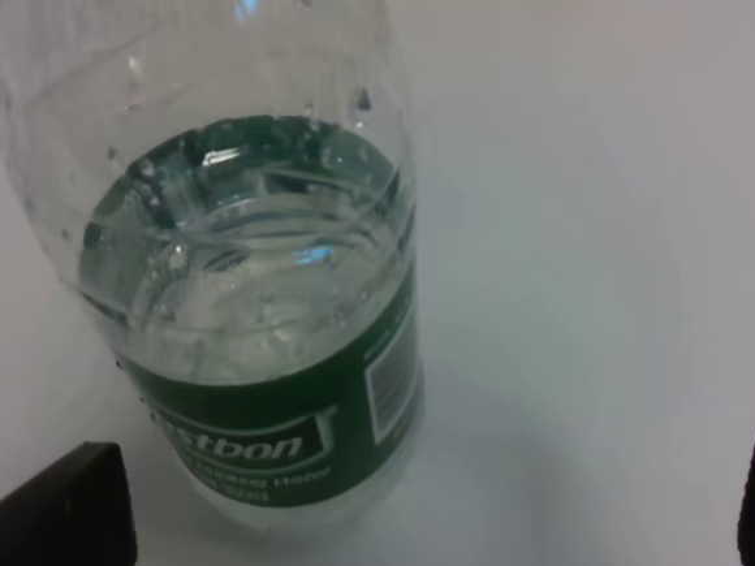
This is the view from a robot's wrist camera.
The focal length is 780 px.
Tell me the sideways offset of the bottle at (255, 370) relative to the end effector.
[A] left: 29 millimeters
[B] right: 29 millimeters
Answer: [A] left: 29 millimeters
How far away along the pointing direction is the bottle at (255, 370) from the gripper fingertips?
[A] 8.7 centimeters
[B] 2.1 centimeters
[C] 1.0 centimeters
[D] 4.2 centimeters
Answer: [C] 1.0 centimeters
